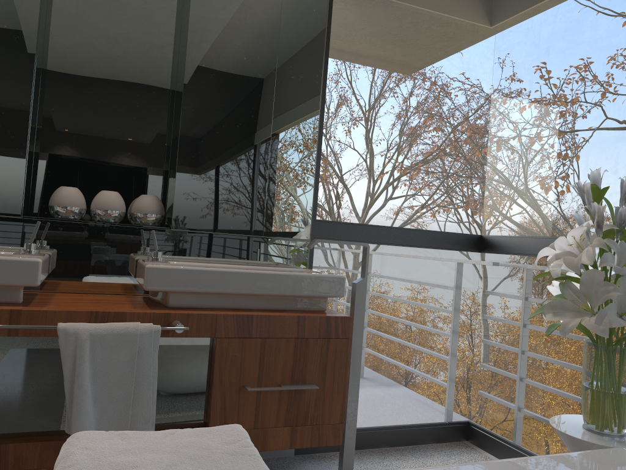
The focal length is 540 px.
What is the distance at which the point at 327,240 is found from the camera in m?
2.20

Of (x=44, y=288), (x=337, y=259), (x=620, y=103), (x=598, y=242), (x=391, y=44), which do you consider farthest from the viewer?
(x=337, y=259)

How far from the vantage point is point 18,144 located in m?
2.01

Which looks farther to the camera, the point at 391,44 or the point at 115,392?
the point at 391,44

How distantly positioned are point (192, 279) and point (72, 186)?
817mm

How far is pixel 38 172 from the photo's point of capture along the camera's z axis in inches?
88.5

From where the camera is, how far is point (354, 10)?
8.06m

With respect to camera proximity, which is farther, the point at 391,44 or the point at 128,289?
the point at 391,44

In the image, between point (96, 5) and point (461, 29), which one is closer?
point (96, 5)

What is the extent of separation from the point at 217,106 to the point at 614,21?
381 centimetres

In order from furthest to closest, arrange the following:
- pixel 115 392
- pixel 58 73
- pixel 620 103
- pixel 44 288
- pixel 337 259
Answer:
pixel 337 259, pixel 620 103, pixel 58 73, pixel 44 288, pixel 115 392

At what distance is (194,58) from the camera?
2.25 m

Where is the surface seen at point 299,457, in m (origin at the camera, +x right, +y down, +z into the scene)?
(-0.06, 1.03, 2.46)

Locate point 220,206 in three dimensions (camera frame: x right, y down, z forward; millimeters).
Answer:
(-393, -98, 2299)

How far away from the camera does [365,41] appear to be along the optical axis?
8065 millimetres

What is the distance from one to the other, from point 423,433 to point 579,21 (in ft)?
12.6

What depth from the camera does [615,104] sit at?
4.29m

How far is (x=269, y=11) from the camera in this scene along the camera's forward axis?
238cm

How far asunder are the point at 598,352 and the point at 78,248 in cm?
184

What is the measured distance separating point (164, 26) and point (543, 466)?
7.31ft

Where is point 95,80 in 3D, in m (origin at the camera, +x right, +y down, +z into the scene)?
(-0.94, -0.64, 2.33)

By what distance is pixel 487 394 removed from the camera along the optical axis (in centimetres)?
714

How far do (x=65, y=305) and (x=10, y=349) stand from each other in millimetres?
201
